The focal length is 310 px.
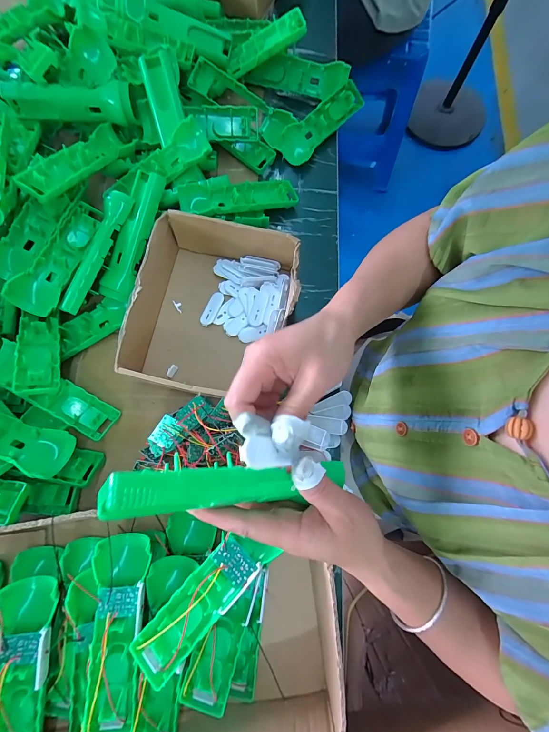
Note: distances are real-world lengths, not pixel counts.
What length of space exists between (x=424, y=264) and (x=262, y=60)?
0.412m

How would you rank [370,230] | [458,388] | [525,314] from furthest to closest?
1. [370,230]
2. [458,388]
3. [525,314]

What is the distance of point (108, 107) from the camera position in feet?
1.359

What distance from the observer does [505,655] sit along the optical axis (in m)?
0.215

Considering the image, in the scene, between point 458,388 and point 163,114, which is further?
point 163,114

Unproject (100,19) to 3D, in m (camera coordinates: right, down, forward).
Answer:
(-0.239, -0.475, 0.427)

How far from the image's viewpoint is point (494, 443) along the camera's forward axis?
0.214m

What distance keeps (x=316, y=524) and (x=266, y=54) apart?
60.5 cm

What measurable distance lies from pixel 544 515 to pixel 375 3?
1.101 meters

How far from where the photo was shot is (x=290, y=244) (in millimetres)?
385

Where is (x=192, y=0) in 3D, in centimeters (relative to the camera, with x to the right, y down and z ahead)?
(-12.1, -53.8, 45.8)

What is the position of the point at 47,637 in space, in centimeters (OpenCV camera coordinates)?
(-21.4, 25.6, 29.4)

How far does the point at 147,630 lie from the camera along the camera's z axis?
0.892ft

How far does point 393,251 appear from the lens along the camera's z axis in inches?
12.43

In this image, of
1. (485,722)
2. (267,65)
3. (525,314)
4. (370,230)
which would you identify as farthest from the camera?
(370,230)

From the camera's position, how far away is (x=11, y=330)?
39.6 cm

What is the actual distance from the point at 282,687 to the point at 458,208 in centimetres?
48.0

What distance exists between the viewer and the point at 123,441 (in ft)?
1.273

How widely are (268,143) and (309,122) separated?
70 mm

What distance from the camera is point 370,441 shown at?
32.9cm

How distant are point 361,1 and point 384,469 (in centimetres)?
105.2

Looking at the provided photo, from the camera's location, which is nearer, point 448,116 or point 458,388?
point 458,388

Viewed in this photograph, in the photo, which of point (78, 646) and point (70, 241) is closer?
point (78, 646)
